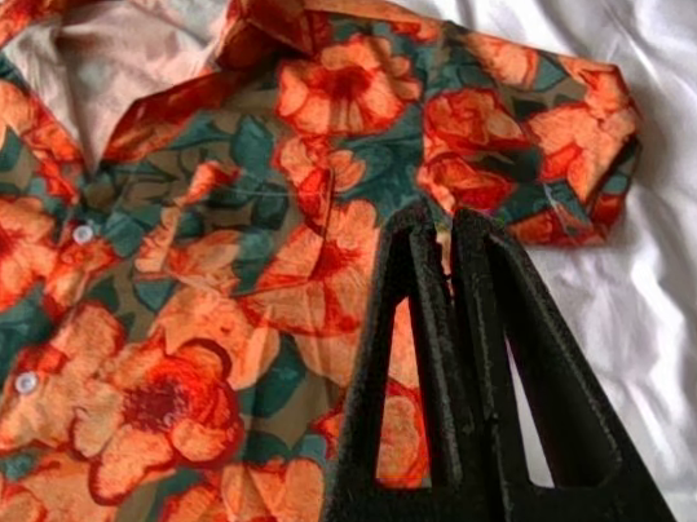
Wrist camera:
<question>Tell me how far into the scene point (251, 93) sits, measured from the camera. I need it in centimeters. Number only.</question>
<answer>60.2</answer>
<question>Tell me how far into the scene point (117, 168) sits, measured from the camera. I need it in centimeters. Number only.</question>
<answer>57.1</answer>
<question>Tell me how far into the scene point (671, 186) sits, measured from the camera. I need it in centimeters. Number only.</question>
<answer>51.5</answer>
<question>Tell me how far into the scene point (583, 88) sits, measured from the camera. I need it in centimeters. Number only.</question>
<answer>55.1</answer>
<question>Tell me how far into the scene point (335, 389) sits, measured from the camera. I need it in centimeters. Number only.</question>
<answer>46.6</answer>
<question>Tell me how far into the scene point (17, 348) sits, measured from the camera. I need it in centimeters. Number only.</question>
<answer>50.6</answer>
